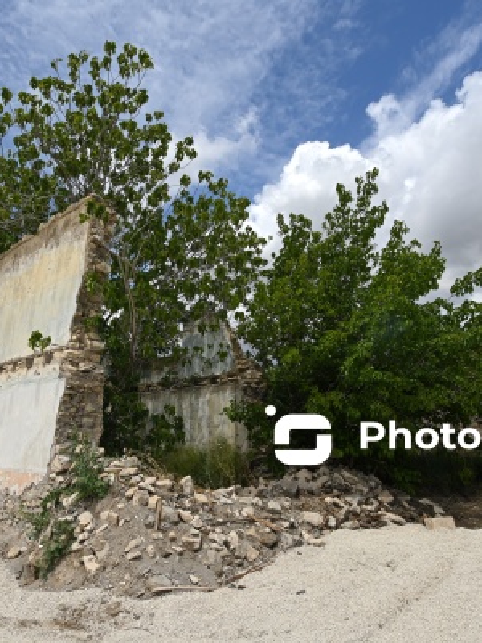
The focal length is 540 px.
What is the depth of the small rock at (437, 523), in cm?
696.1
